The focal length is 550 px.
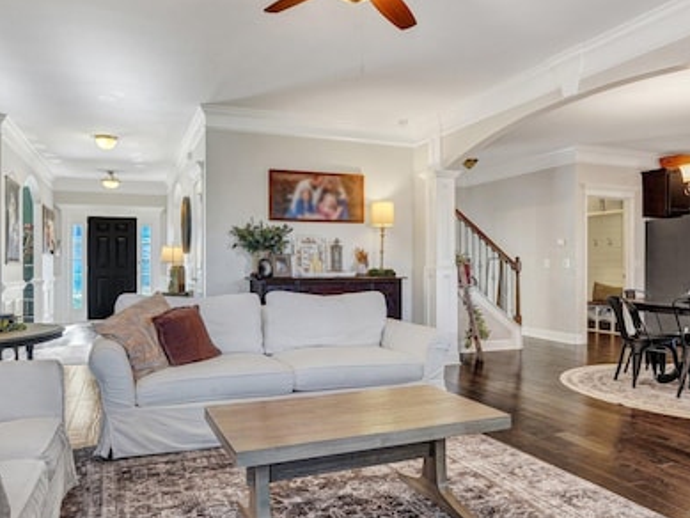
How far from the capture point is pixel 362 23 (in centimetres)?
379

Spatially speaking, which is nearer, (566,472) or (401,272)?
(566,472)

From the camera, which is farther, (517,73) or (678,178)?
(678,178)

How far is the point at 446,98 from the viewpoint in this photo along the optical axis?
216 inches

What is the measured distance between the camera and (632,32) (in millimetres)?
3740

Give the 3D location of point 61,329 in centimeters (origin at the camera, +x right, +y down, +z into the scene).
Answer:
(-178, 44, 347)

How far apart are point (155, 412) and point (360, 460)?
1463 mm

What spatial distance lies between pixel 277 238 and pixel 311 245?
0.54 metres

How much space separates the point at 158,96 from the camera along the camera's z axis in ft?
17.8

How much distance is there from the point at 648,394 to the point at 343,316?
8.98ft

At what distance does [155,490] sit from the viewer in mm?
2783

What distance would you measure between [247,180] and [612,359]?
470 cm

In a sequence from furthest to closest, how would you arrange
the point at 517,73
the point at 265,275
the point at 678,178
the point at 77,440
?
the point at 678,178, the point at 265,275, the point at 517,73, the point at 77,440

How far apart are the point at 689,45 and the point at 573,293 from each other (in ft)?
15.6

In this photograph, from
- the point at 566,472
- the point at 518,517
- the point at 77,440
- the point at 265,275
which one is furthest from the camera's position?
the point at 265,275

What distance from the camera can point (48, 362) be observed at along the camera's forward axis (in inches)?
101

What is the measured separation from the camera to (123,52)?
171 inches

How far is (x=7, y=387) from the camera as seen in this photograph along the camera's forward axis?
2.46 metres

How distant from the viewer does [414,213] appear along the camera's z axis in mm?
6716

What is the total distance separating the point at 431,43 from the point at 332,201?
8.11 feet

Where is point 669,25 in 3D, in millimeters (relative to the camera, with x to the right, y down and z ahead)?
(2086, -1499, 3514)

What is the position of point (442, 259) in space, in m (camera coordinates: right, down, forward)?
(1.12, 0.01, 6.31)

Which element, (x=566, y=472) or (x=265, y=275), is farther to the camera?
(x=265, y=275)
